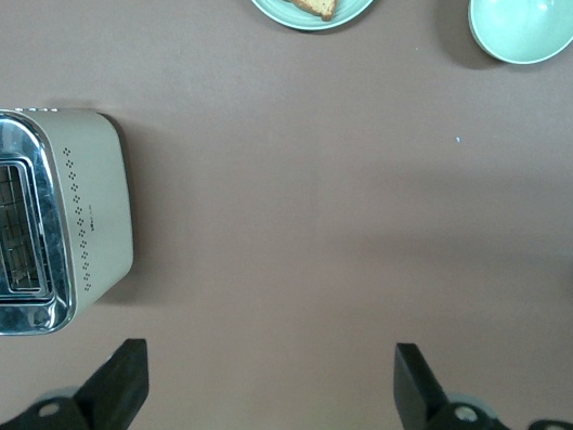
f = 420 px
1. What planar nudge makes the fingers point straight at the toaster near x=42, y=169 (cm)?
left: 25.5 centimeters, then up: 7.8 centimeters
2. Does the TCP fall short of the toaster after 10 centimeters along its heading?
yes
